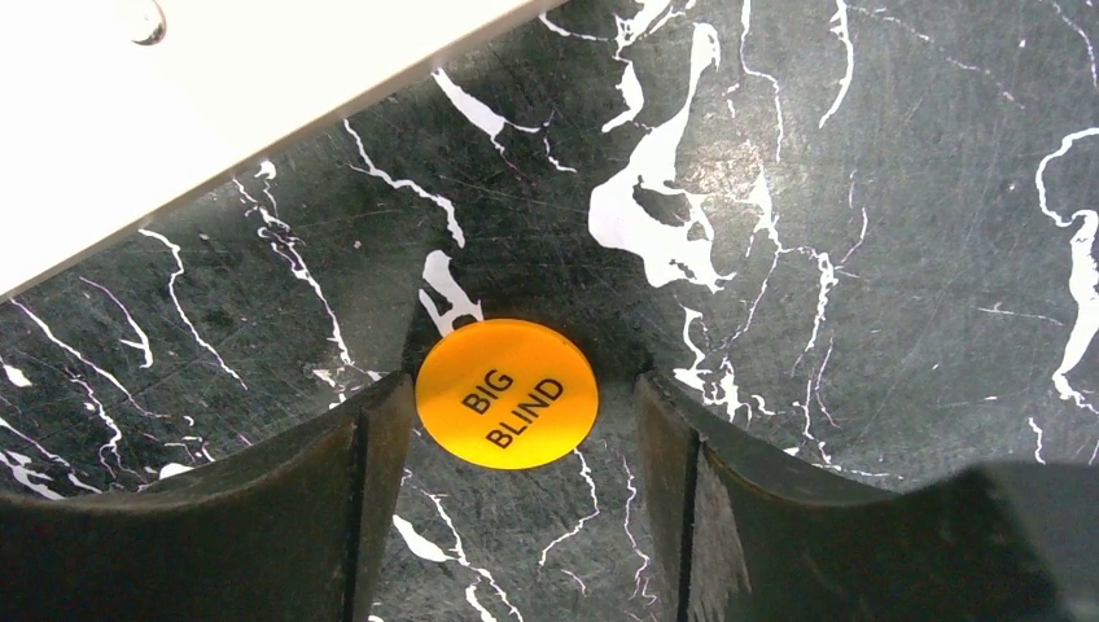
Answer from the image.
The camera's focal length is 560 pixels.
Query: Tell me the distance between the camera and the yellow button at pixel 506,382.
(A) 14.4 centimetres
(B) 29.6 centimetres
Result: A
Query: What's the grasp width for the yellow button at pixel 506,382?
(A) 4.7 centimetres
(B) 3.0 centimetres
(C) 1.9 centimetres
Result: A
